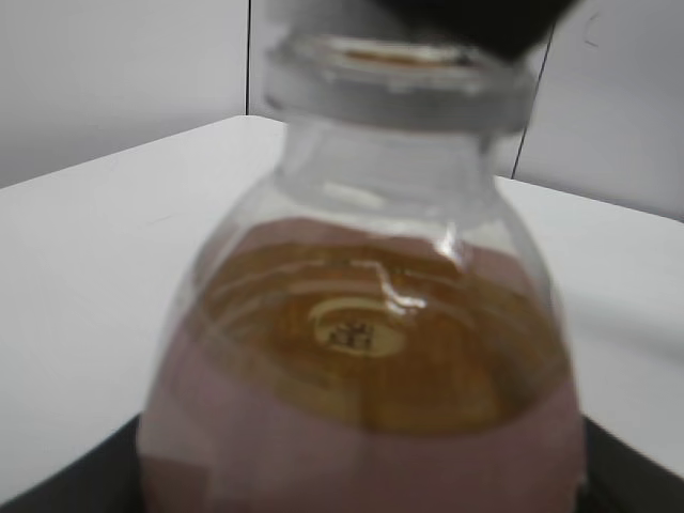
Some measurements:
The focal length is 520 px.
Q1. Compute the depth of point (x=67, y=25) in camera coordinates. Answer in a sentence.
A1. It's roughly 52.6 centimetres from the lens.

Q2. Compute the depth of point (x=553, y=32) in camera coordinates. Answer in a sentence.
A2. It's roughly 57.0 centimetres from the lens.

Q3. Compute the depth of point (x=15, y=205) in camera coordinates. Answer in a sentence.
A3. It's roughly 43.5 centimetres from the lens.

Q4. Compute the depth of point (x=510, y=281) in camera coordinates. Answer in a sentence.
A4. It's roughly 41.3 centimetres from the lens.

